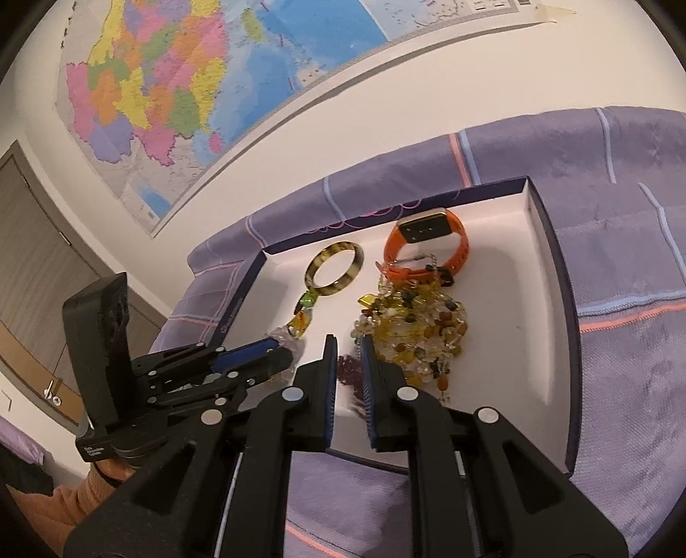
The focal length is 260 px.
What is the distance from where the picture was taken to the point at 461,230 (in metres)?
0.172

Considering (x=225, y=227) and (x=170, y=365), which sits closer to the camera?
(x=170, y=365)

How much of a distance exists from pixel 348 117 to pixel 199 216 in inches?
15.45

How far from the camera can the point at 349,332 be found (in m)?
0.196

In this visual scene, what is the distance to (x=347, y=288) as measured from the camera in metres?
0.229

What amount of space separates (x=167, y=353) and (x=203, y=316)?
0.644 ft

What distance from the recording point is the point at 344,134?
0.273 m

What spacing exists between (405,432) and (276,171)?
359 mm

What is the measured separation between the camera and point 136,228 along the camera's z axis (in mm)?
643

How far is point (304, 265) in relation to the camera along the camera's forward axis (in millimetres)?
292

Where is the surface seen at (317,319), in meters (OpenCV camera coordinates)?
(-0.024, 0.037, 0.225)

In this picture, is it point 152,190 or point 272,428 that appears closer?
point 272,428

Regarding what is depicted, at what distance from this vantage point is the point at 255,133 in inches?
11.71

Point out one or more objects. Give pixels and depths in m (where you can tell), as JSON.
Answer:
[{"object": "orange watch", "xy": [459, 253], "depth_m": 0.166}, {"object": "brown mottled bangle", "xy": [315, 268]}, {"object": "door", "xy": [26, 258]}, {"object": "map", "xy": [172, 86], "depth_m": 0.245}, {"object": "purple strand", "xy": [347, 369]}]

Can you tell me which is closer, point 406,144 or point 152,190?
point 406,144

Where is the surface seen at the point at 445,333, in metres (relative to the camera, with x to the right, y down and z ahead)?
(0.057, 0.032, 0.140)

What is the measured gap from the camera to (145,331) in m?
1.174

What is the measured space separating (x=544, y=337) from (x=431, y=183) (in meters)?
0.196
